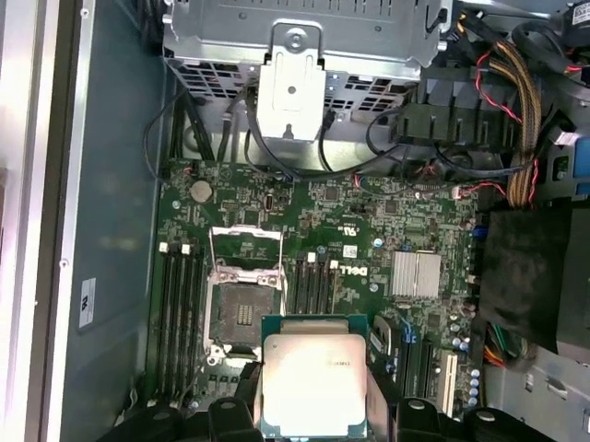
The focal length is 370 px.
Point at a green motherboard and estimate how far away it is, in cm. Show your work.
Location: (357, 250)
Edge pixels: (153, 278), (464, 299)
Span in the image = sqrt((464 - 153)^2 + (299 - 278)^2) = 312 px
True span: about 30.1 cm
Distance = focal length * true span / span in the image = 370 * 30.1 / 312 = 35.7 cm
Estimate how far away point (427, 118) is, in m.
0.276
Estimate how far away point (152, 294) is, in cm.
34.7
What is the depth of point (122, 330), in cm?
29.8
